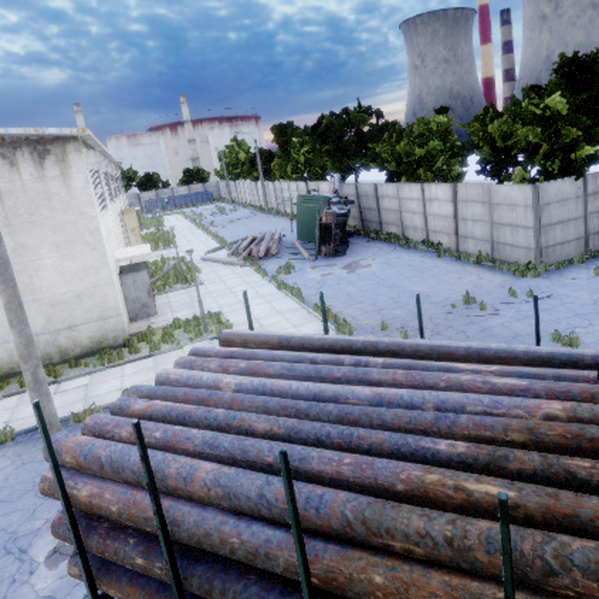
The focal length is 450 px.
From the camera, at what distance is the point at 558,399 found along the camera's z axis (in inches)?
169

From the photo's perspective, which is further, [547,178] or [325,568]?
[547,178]

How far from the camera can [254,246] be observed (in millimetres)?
30605

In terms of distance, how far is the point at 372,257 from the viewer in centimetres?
2591

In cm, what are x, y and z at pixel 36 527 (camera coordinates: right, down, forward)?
(-497, 426, 985)

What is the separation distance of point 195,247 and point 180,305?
56.0 ft

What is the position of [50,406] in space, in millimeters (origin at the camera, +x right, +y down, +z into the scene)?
(-6333, 2639, 12834)

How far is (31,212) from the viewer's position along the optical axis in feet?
53.8

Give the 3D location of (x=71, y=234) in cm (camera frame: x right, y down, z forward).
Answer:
(-805, -244, 1695)

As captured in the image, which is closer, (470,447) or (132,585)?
(470,447)

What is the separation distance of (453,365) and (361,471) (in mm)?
1949

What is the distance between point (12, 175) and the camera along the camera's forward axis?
15.9 meters

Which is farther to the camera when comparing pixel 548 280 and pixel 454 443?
pixel 548 280

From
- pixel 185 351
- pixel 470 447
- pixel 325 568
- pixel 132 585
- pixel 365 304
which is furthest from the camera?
pixel 365 304

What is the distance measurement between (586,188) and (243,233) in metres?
29.9

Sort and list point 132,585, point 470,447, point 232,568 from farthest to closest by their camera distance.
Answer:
point 132,585
point 232,568
point 470,447

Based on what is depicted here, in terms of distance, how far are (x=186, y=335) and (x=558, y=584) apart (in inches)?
667

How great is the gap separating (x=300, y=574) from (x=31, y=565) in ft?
24.4

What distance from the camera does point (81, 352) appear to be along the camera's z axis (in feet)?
59.4

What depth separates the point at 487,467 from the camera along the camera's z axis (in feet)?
12.2

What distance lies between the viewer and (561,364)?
496 centimetres

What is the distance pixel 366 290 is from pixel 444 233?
24.7 feet

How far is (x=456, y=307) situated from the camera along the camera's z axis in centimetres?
1652
